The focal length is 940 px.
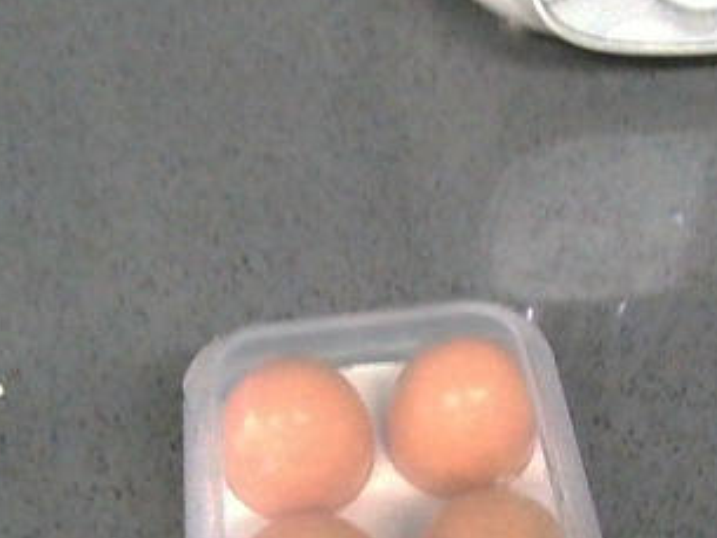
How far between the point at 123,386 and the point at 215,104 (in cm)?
14.3

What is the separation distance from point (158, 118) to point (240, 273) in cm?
9.2

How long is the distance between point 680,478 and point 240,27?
279mm

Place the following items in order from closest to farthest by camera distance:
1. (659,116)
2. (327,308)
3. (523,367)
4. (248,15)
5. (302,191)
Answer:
1. (523,367)
2. (327,308)
3. (302,191)
4. (659,116)
5. (248,15)

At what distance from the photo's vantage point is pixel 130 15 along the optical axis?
1.473 feet

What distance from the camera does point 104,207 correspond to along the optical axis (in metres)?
0.368

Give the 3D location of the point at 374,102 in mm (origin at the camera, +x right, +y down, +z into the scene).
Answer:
(8, -70, 410)

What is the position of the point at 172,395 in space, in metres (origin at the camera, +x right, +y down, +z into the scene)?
(-0.061, 0.042, 0.311)

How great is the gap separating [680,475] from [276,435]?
14.0 centimetres

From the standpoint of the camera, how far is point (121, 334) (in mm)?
328

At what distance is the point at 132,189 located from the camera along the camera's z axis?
374 millimetres

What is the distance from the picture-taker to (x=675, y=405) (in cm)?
31.0

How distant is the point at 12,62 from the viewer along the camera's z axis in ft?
1.400

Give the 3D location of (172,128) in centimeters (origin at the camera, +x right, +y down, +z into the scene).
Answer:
(-7.5, -5.6, 39.8)

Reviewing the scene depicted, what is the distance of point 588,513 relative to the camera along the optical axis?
224 millimetres

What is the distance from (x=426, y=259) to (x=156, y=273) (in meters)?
0.098

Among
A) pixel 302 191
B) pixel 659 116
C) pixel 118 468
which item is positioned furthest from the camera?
pixel 659 116

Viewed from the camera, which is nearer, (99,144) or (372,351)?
(372,351)

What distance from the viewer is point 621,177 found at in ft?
1.253

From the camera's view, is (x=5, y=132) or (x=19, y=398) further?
(x=5, y=132)

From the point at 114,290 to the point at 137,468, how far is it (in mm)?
74

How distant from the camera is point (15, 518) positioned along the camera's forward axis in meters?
0.283

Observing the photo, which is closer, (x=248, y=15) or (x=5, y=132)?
(x=5, y=132)
